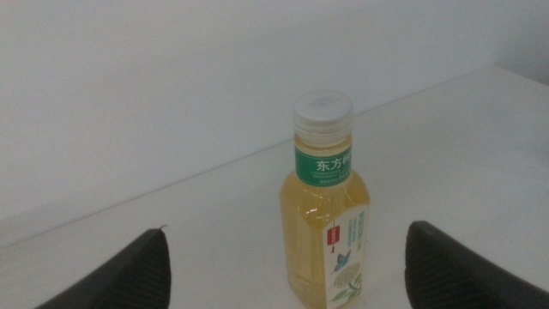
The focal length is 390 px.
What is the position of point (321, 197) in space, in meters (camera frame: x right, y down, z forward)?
(0.030, 0.030, 0.279)

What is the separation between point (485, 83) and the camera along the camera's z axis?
0.657 m

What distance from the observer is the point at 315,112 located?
250 mm

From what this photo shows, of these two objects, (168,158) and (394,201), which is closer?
(394,201)

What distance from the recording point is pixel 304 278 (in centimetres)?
33.8

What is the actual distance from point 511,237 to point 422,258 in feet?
1.204

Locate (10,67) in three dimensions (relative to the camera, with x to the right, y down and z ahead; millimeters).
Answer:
(-251, -83, 363)

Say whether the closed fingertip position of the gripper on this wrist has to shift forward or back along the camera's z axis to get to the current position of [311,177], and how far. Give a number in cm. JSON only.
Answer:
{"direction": "forward", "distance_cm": 15.5}

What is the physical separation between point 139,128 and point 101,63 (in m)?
0.086

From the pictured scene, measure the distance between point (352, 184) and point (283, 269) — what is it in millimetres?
160

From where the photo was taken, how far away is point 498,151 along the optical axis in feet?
1.693

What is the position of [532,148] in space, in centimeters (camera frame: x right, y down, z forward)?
(33.5, -1.0, 51.5)

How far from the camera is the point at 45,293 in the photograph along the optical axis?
403mm

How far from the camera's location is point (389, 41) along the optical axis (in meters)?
0.556

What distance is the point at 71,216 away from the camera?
0.481 meters

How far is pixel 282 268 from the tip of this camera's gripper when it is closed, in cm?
29.6

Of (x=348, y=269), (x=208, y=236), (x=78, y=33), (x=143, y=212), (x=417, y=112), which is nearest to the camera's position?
(x=348, y=269)

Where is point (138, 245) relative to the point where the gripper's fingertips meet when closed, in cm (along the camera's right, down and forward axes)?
(-4.0, -0.5, -1.7)

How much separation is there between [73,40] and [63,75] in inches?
1.49

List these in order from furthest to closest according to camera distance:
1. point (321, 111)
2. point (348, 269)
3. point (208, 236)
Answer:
1. point (208, 236)
2. point (348, 269)
3. point (321, 111)

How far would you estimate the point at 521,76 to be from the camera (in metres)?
0.665

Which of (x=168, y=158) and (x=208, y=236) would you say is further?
(x=168, y=158)

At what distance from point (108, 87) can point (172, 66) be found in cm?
7.1

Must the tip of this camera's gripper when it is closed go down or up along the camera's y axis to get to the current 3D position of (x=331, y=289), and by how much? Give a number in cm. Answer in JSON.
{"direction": "down", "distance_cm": 8.5}

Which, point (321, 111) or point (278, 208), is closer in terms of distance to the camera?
point (321, 111)

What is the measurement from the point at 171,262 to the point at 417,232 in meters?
0.358

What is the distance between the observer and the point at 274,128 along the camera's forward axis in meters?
0.550
